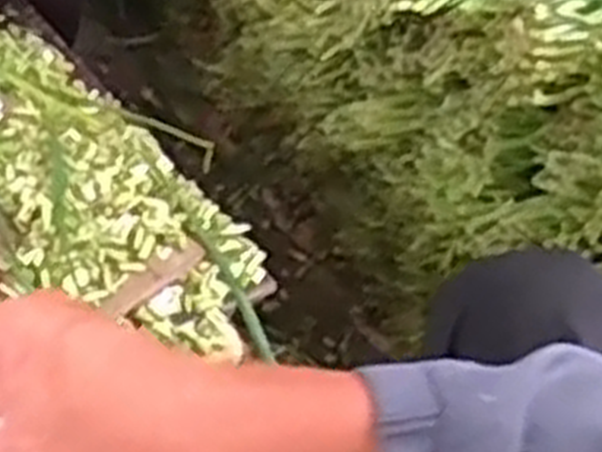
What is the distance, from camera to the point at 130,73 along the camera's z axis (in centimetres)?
148.2

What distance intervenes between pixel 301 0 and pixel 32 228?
37.8cm

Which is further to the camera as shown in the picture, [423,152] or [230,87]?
[230,87]

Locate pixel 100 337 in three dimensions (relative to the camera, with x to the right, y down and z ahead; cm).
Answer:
(-7.1, 3.9, 40.6)

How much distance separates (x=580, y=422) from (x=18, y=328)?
203 millimetres

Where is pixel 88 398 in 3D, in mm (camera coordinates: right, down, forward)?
(-72, 58, 386)

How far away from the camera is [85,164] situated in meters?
0.894

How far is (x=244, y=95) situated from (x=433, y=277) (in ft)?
1.143

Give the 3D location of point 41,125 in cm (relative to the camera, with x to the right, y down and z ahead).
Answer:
(-21.2, -8.3, 93.0)

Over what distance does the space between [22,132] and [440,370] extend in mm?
577

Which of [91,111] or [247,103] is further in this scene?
[247,103]

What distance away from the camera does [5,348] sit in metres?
0.399

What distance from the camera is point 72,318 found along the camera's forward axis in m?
0.411

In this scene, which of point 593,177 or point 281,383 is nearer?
point 281,383

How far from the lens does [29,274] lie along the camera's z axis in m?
0.814

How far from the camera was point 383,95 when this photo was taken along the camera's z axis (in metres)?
1.054

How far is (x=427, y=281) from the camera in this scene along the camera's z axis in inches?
43.02

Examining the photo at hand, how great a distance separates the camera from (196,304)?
2.769 ft

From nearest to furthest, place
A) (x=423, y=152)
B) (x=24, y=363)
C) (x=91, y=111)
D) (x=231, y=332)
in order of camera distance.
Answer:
1. (x=24, y=363)
2. (x=231, y=332)
3. (x=91, y=111)
4. (x=423, y=152)

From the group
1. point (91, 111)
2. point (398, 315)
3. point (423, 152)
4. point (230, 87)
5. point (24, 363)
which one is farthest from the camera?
point (230, 87)

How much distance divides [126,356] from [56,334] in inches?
1.04

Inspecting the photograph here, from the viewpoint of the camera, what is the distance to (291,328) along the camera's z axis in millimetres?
1224

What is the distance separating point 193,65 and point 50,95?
1.610 ft
